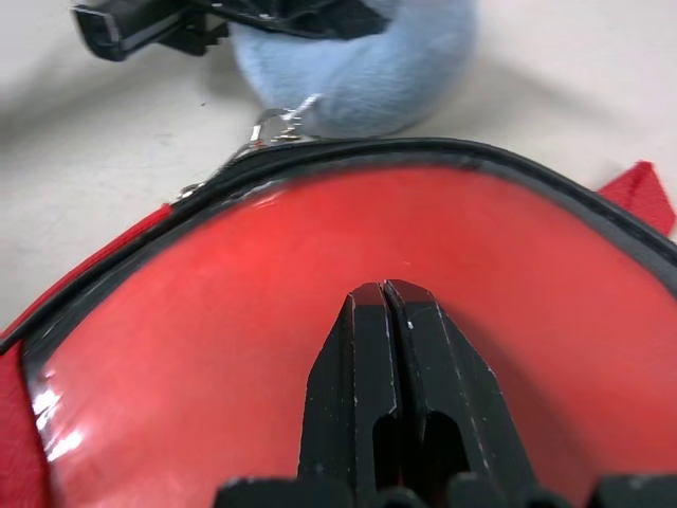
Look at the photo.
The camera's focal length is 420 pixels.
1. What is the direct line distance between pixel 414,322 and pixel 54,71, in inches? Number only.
10.4
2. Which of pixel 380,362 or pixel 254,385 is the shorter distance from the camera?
pixel 380,362
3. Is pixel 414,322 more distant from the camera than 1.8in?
yes
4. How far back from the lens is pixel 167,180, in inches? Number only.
6.7
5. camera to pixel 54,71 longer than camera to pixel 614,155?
yes
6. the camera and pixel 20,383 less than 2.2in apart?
no
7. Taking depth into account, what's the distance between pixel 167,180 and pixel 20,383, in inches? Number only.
3.7
